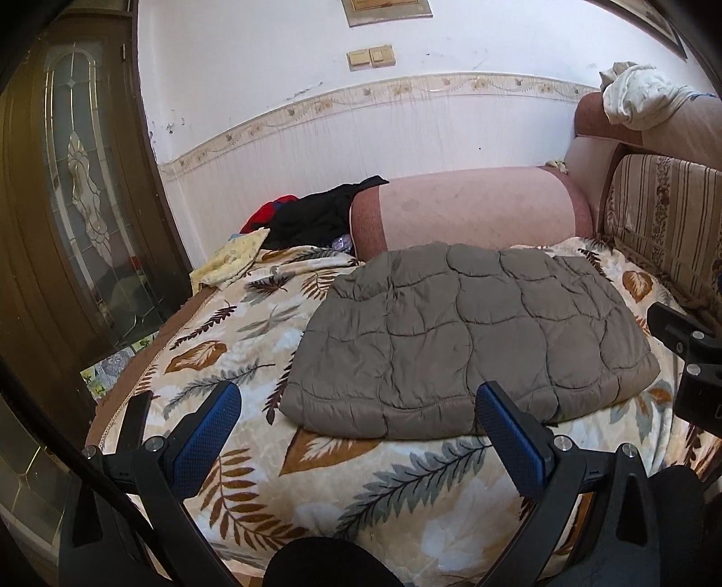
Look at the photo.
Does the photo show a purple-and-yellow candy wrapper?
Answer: Nope.
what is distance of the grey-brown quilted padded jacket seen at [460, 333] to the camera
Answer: Approx. 31.3 cm.
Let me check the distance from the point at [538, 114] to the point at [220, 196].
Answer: Approx. 140.3 cm.
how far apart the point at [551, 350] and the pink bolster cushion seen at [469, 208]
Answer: Approx. 57.2 cm.
